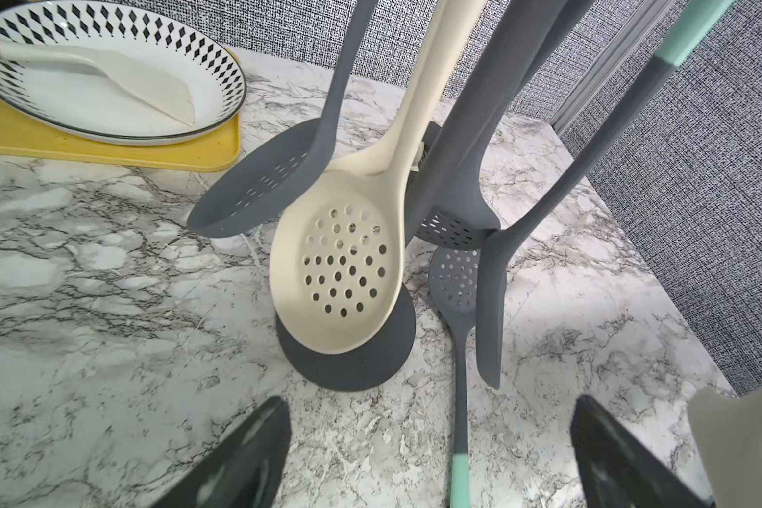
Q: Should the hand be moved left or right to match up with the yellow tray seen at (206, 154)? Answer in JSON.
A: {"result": "left"}
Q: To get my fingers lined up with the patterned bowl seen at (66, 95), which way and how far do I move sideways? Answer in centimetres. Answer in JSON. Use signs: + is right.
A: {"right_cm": -33}
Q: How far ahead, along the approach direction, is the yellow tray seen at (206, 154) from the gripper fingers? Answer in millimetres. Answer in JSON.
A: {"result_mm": 281}
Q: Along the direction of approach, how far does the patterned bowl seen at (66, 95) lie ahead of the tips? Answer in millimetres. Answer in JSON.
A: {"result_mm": 259}
